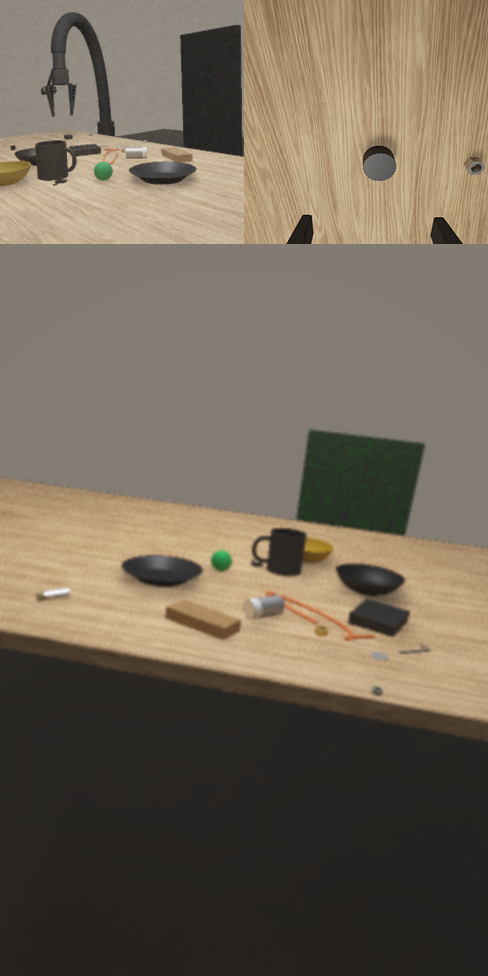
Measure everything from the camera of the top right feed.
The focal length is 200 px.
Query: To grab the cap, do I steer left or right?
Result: right
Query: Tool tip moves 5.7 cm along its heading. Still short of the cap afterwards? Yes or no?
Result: yes
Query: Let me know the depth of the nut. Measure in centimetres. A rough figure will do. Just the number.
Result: 22
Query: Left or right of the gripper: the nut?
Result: right
